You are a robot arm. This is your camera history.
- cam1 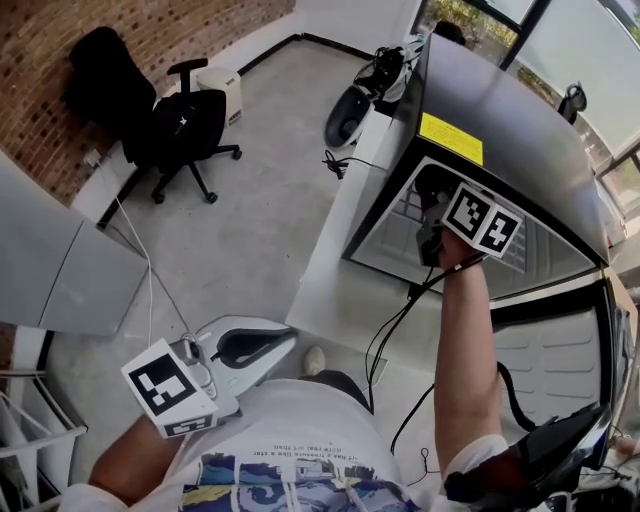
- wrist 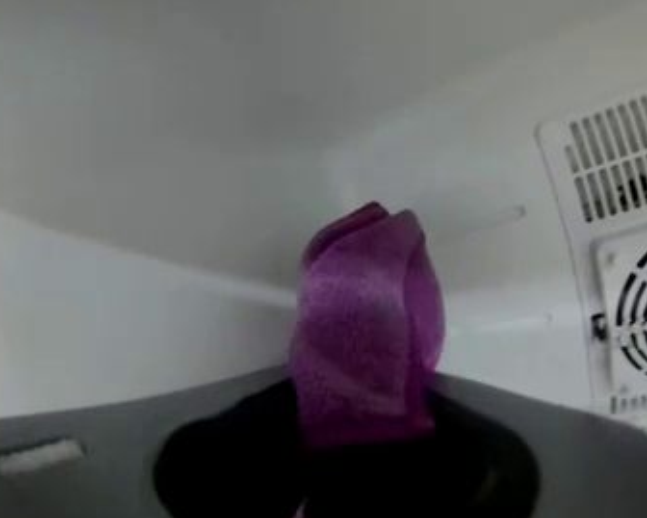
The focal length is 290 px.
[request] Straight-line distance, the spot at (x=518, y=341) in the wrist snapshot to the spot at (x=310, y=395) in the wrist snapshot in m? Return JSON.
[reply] {"result_m": 0.109}
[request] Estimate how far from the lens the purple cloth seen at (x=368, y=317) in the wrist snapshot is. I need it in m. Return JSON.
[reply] {"result_m": 0.092}
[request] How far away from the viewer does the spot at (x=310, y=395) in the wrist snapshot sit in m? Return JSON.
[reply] {"result_m": 0.087}
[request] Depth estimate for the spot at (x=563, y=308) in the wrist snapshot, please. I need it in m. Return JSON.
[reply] {"result_m": 0.109}
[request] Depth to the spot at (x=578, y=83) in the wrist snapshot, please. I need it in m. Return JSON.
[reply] {"result_m": 0.077}
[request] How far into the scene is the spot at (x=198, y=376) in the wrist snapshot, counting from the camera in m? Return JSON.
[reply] {"result_m": 0.113}
